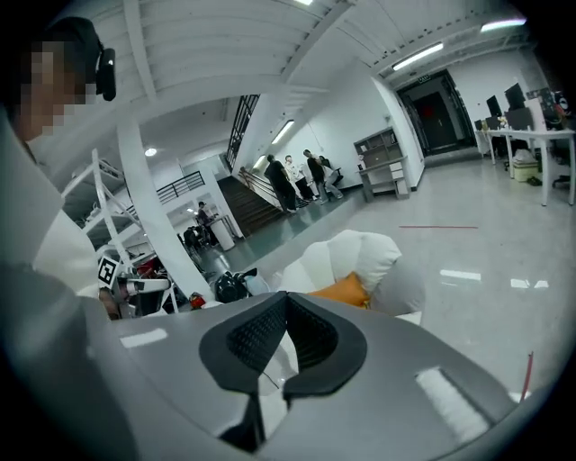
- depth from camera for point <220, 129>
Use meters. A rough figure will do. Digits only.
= 5.7
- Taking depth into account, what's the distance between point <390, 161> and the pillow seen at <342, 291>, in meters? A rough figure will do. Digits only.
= 2.6
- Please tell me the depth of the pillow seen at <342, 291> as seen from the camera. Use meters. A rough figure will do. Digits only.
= 0.7
